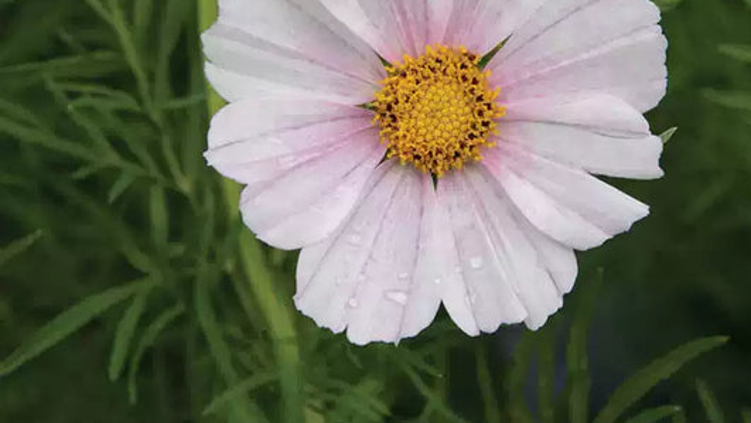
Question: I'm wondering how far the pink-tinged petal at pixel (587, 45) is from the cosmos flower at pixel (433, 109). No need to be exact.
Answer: 3 cm

